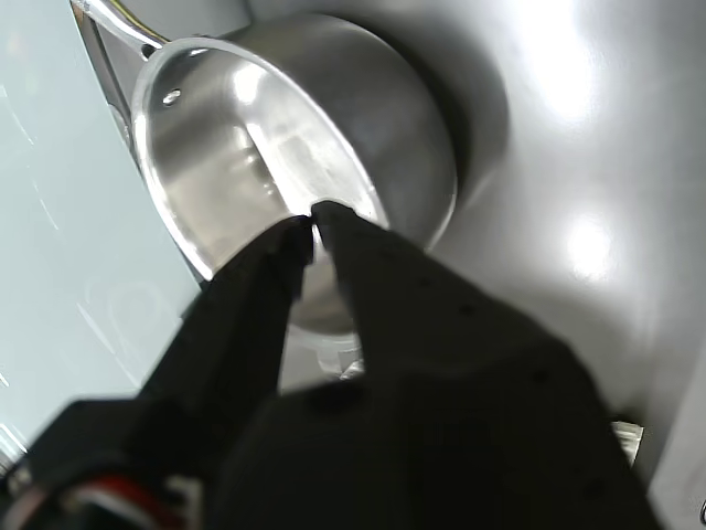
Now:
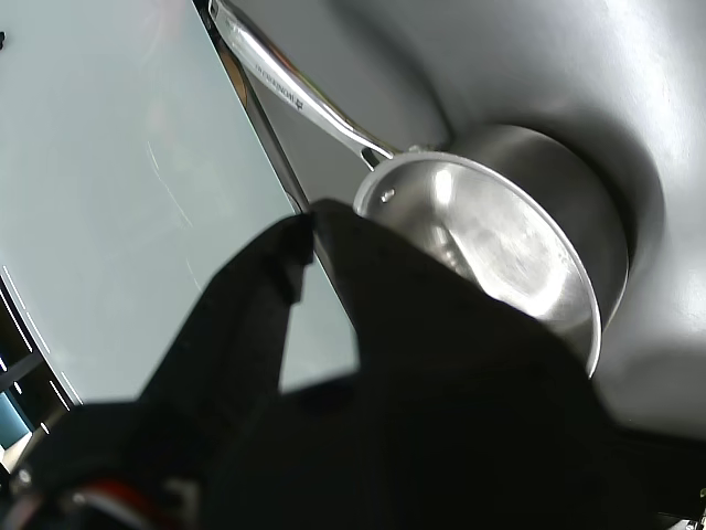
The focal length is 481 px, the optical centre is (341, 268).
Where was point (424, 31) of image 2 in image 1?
out of view
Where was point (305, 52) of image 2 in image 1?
out of view
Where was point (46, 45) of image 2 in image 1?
out of view
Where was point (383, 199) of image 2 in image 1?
[166, 100]
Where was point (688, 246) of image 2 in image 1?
[542, 167]
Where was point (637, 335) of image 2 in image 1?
[475, 269]
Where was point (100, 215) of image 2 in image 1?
out of view
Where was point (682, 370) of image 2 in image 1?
[536, 318]
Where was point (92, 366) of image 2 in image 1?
out of view
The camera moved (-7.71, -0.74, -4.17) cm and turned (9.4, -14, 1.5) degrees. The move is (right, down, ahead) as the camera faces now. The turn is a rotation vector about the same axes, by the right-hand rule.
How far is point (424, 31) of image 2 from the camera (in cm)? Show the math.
Same point in image 1: out of view, so can't triangulate
Depth by eye ≈ 33.8 cm
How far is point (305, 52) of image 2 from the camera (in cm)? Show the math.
Same point in image 1: out of view, so can't triangulate
Depth by eye ≈ 45.4 cm
